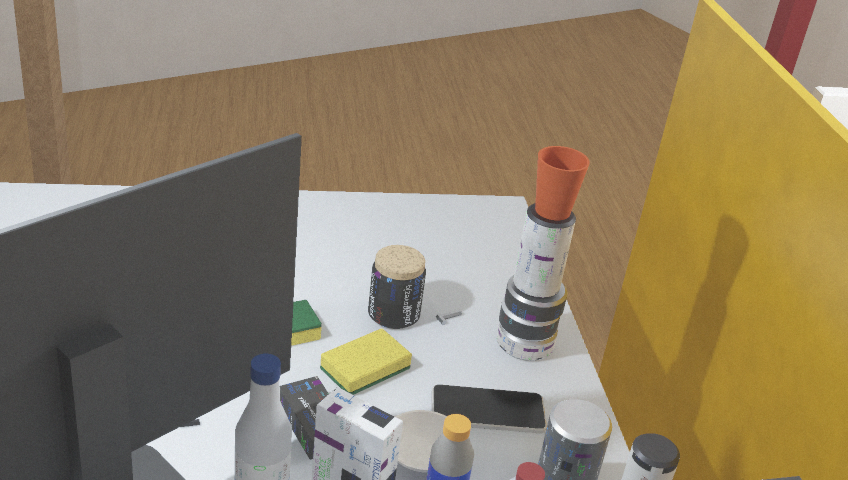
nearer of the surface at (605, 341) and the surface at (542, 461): surface at (542, 461)
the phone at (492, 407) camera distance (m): 1.33
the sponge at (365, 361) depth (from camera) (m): 1.35
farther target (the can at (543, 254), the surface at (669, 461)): can at (543, 254)
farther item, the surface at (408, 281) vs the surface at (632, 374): surface at (632, 374)
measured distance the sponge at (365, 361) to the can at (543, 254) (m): 0.28
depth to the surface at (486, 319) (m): 1.50
